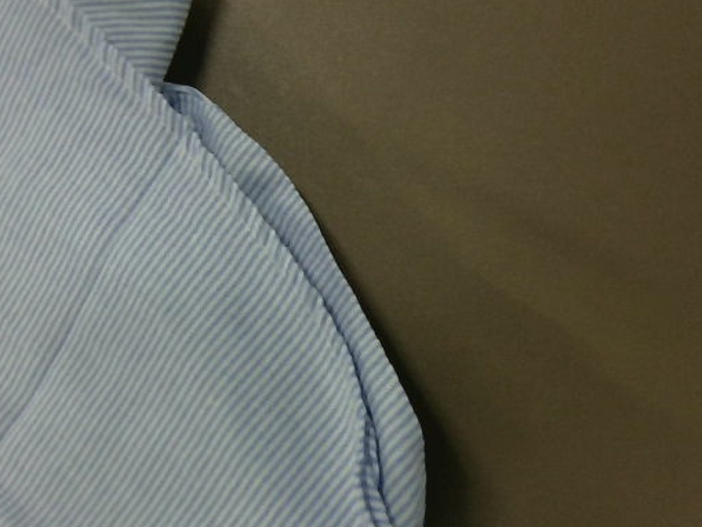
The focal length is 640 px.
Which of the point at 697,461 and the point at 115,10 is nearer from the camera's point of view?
the point at 697,461

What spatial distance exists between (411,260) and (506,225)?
0.091 ft

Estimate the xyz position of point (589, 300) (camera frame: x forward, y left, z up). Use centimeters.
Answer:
(17.1, -6.4, -1.0)

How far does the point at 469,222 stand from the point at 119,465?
0.400ft

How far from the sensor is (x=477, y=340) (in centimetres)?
17.6

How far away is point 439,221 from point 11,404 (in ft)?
0.466

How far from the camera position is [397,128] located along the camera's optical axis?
7.30 inches

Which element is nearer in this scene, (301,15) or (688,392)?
(688,392)

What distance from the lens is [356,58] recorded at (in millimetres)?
190

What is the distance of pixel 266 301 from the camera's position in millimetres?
175

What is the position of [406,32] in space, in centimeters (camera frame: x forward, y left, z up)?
(18.7, -1.6, 6.8)

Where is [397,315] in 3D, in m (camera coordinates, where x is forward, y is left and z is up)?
(0.181, -0.013, -0.015)

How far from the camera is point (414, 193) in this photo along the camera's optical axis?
0.600 ft

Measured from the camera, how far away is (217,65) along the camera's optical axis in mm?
199

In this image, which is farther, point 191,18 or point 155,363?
point 191,18

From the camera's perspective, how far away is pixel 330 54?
191 millimetres

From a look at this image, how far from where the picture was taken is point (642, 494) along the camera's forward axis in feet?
0.542

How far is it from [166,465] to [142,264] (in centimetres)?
5.8

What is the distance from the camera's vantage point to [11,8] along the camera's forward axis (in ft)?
0.671

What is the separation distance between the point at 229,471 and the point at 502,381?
0.078 metres
